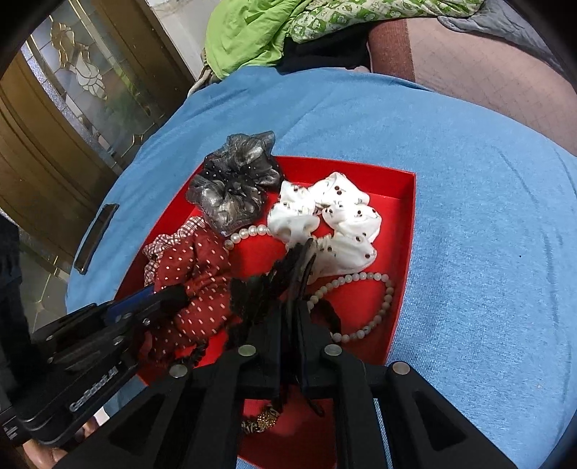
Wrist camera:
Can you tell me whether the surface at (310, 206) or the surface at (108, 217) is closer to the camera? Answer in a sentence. Of the surface at (108, 217) and the surface at (310, 206), the one nearer the lens is the surface at (310, 206).
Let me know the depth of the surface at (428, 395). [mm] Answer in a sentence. The range from the camera to the surface at (428, 395) is 48 millimeters.
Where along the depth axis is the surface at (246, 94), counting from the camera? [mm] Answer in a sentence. The surface at (246, 94) is at a depth of 398 millimeters.
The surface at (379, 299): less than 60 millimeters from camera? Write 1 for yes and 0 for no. 0
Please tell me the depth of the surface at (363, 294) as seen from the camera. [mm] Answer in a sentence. Relative to the camera, the surface at (363, 294) sits at a depth of 149 millimeters.
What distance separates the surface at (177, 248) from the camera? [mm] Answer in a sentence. From the lens, the surface at (177, 248) is about 155 millimeters away.
